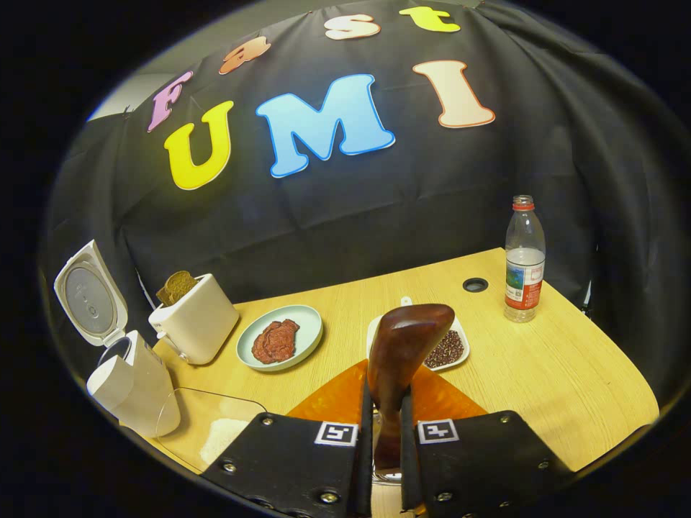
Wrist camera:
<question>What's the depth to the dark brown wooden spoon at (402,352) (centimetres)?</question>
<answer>The camera sees the dark brown wooden spoon at (402,352) at a depth of 7.5cm.</answer>
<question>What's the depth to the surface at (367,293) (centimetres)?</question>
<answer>The camera sees the surface at (367,293) at a depth of 54.0cm.</answer>
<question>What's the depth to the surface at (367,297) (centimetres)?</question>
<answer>The camera sees the surface at (367,297) at a depth of 52.1cm.</answer>
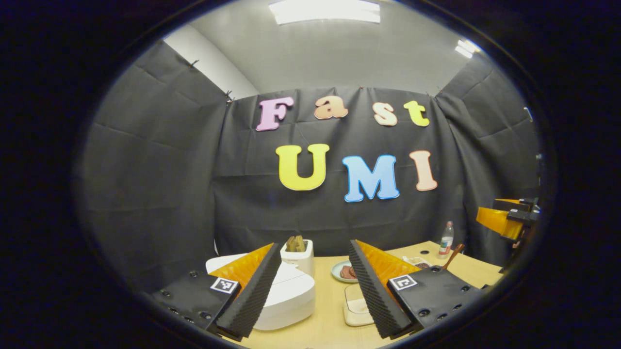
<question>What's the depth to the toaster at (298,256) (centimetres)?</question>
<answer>The camera sees the toaster at (298,256) at a depth of 55.2cm.</answer>
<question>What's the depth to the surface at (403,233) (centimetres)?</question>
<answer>The camera sees the surface at (403,233) at a depth of 83.2cm.</answer>
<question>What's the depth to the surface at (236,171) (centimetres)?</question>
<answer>The camera sees the surface at (236,171) at a depth of 109.8cm.</answer>
